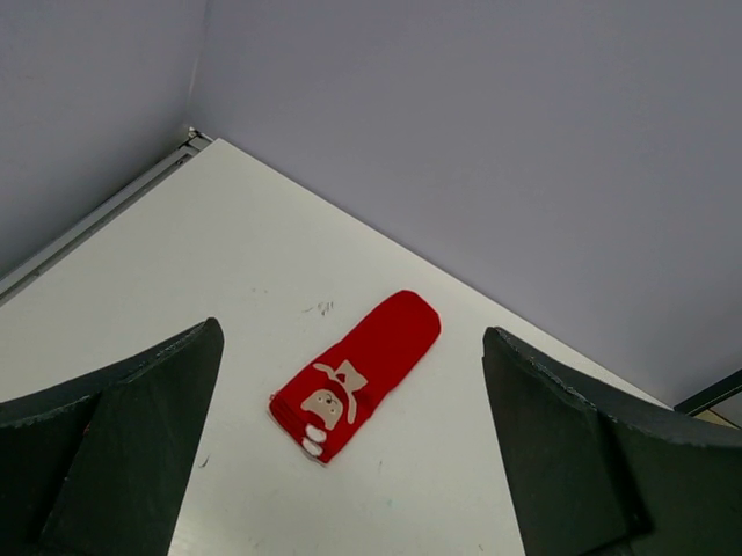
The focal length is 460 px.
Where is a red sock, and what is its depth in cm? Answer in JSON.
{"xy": [336, 393], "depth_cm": 47.0}
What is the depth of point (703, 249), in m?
0.532
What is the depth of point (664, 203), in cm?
51.4
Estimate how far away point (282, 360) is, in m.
0.476
